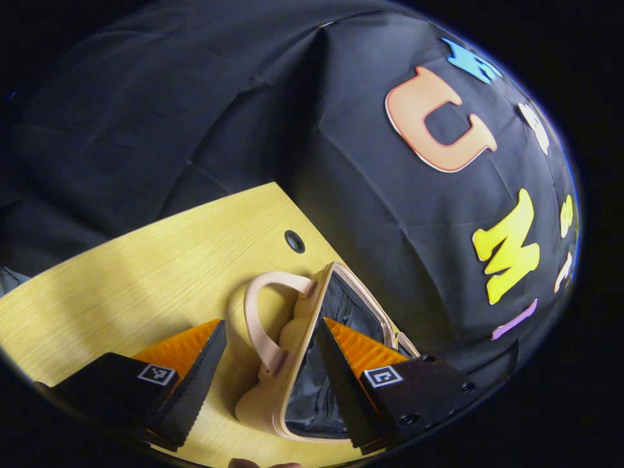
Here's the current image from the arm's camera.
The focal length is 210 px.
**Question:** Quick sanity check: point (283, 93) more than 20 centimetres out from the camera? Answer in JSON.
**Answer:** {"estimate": true}

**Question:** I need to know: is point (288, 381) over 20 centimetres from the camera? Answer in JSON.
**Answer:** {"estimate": false}

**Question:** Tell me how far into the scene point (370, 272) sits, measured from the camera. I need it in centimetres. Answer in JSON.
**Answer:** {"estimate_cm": 53.5}

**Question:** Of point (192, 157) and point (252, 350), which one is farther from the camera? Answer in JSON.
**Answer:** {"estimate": "point (192, 157)"}

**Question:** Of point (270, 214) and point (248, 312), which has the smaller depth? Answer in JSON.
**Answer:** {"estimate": "point (248, 312)"}

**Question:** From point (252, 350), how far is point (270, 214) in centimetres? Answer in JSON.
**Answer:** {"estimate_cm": 26.2}

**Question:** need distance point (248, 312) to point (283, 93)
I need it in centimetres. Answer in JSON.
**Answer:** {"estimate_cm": 51.0}

